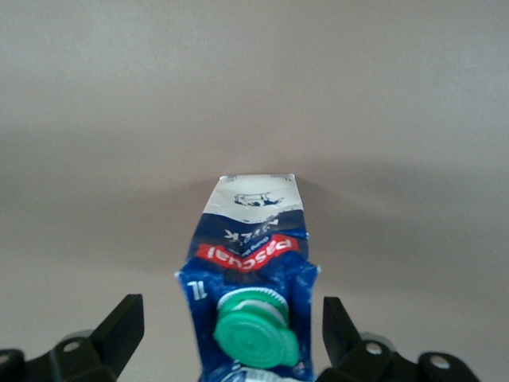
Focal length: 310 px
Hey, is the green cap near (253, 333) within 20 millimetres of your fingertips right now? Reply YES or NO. NO
